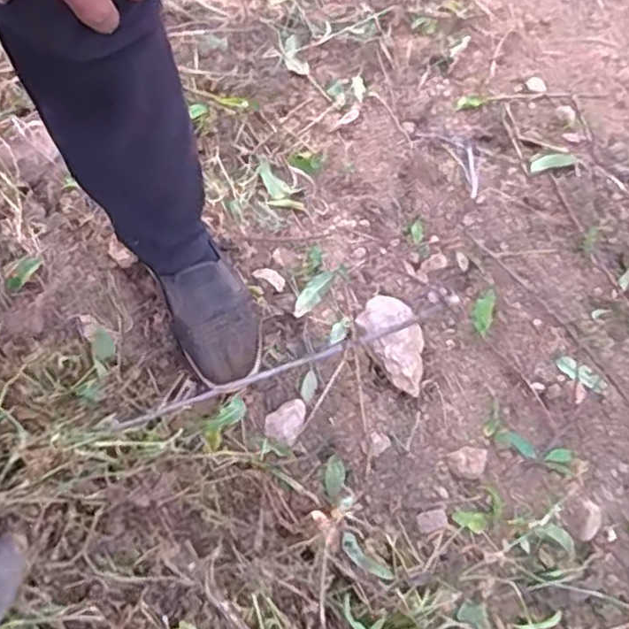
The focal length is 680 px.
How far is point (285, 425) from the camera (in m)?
0.76
